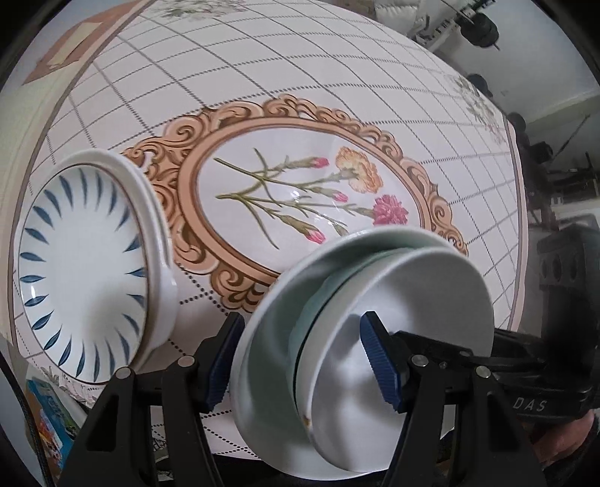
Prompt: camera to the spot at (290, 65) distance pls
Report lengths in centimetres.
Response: roughly 19.6 centimetres

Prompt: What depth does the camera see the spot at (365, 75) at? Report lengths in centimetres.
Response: roughly 21.8 centimetres

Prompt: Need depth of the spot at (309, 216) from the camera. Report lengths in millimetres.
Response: roughly 197 millimetres

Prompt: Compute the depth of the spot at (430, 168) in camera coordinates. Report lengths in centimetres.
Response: roughly 23.3 centimetres

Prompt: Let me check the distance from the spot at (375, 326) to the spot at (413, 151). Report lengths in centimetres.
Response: roughly 22.2 centimetres

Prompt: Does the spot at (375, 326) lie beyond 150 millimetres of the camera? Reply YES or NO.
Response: NO

